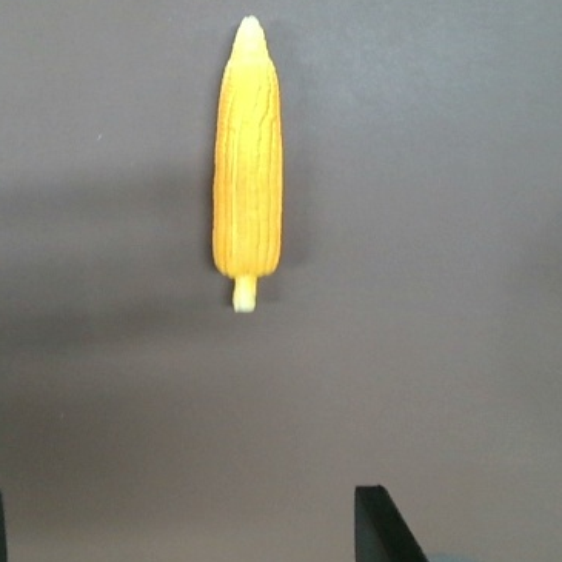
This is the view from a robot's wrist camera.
**Can I get the width of the corn?
a) 4.7 centimetres b) 19.7 centimetres c) 12.2 centimetres d) 7.6 centimetres**
a)

**how long the corn in real life
a) 10.2 centimetres b) 4.9 centimetres c) 21.2 centimetres**
c)

**Depth reading at the corn?
a) 75.3 centimetres b) 41.2 centimetres**
b)

